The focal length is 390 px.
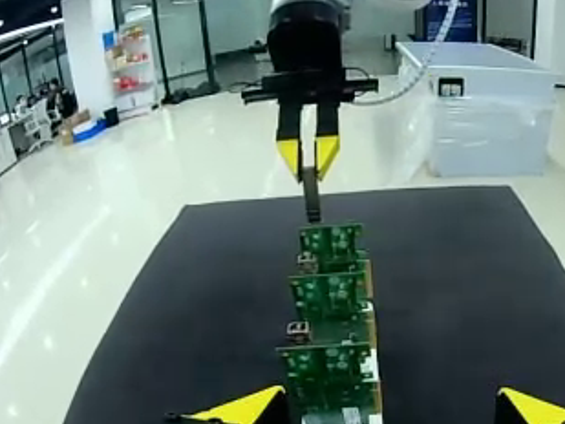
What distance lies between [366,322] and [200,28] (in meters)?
6.053

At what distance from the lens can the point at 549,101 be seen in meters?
1.984

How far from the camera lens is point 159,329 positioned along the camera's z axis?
51.7 centimetres

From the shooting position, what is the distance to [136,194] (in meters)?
3.116

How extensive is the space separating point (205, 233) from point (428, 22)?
4.745m

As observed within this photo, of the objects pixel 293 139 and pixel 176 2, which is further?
pixel 176 2

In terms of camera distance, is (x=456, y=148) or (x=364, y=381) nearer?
(x=364, y=381)

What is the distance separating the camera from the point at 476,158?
226.1 cm

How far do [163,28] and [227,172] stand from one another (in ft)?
12.654

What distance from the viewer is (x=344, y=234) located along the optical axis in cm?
37.7

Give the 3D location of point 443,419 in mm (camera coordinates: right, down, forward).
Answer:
(148, 205, 314)

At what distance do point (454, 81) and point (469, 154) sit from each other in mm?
502

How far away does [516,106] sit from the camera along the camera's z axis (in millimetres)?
2047

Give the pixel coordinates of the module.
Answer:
(311, 194)

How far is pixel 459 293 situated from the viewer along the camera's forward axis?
1.523 ft

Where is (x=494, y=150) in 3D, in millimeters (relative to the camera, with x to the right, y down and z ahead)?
(1349, -431, 2212)

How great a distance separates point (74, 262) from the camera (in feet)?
7.848
